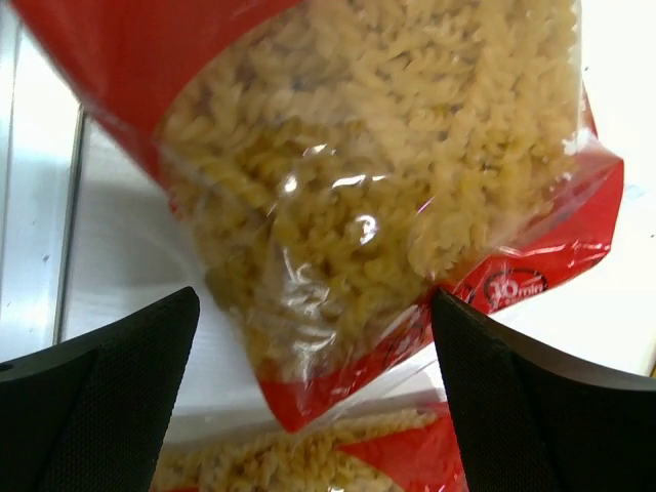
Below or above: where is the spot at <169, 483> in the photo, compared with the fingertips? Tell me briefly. The spot at <169, 483> appears below the fingertips in the photo.
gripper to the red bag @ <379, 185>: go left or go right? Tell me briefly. Compared with the jaws, the red bag @ <379, 185> is off to the right.
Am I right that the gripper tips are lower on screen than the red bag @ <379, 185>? Yes.
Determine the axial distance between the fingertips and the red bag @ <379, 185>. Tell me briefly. The approach depth from the fingertips to the red bag @ <379, 185> is about 0.3 inches.
